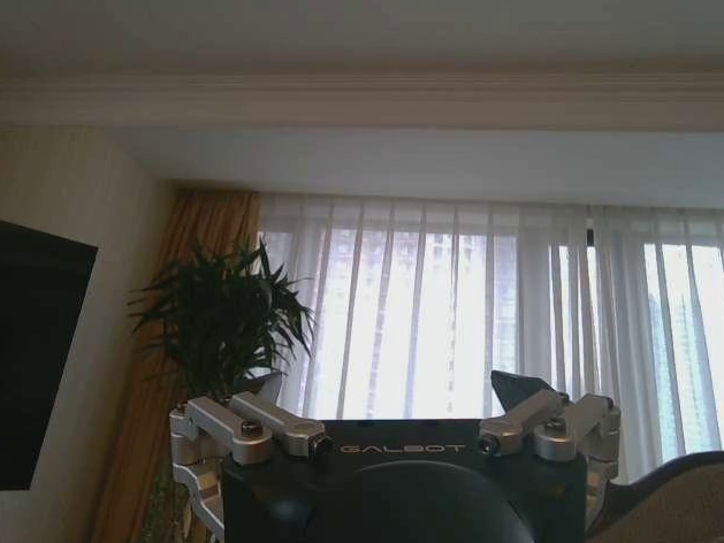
Prompt: From where this photo was taken, how far away is the potted plant @ (x=226, y=322)? Round it.
Response: 179 centimetres from the camera.

Prompt: which is nearer, the spot at pixel (x=512, y=301) or the spot at pixel (x=200, y=373)
Response: The spot at pixel (x=200, y=373) is the nearer one.

Prompt: Which is closer to the camera if you compare the spot at pixel (x=97, y=384) and the spot at pixel (x=618, y=148)?
Response: The closer one is the spot at pixel (x=618, y=148).

Prompt: camera distance: the spot at pixel (x=637, y=528) less than the spot at pixel (x=146, y=510)? Write 1 for yes and 0 for no.
Response: 1

